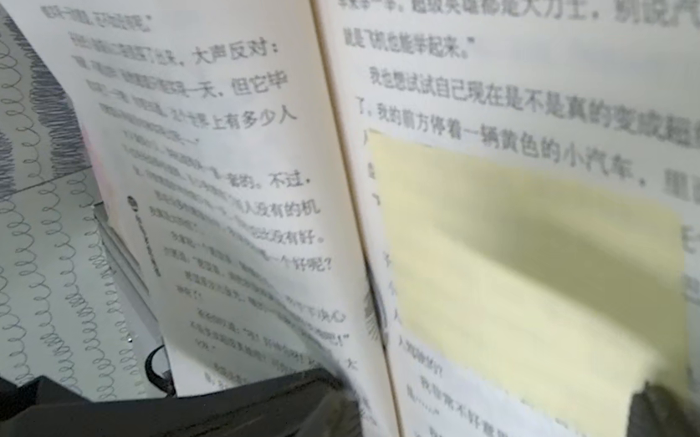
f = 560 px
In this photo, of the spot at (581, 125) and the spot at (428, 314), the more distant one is the spot at (428, 314).
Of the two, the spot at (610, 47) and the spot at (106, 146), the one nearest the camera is the spot at (610, 47).
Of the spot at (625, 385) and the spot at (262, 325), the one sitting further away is the spot at (262, 325).
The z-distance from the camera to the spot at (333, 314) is 16.2 centimetres.
